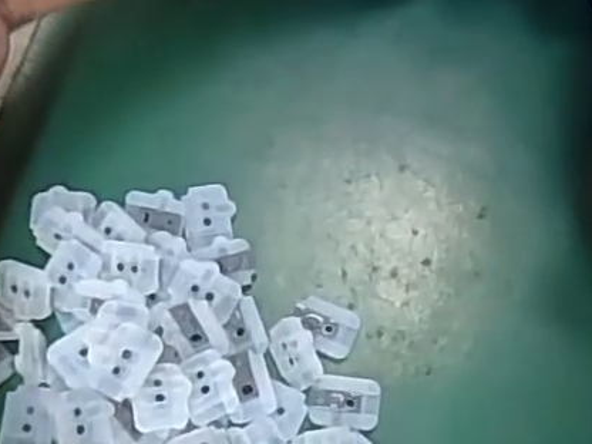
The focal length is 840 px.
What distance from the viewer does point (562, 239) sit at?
0.284 metres

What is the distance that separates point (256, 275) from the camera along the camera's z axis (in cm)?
27.4

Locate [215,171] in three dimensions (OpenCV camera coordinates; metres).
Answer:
(-0.027, -0.017, 0.284)

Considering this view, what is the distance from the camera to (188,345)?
25.9 centimetres

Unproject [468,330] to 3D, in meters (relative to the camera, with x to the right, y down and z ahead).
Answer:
(0.056, 0.035, 0.272)

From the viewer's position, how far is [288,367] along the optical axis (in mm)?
261

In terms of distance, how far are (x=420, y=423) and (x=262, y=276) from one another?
0.069 m

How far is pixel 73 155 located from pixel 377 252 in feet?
0.358

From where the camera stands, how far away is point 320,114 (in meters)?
0.296

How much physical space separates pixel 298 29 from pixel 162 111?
0.058 metres

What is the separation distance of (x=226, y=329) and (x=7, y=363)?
0.070 metres

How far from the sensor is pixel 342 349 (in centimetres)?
26.5

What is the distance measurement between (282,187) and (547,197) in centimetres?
9.1

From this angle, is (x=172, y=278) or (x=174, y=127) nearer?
(x=172, y=278)

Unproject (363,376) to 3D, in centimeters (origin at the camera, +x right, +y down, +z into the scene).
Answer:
(2.2, 4.9, 26.8)

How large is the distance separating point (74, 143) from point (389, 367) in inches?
5.15

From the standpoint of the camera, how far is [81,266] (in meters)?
0.266

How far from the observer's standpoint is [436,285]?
27.6 centimetres

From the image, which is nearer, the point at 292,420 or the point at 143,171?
the point at 292,420

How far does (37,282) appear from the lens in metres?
0.267

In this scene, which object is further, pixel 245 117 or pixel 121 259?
pixel 245 117
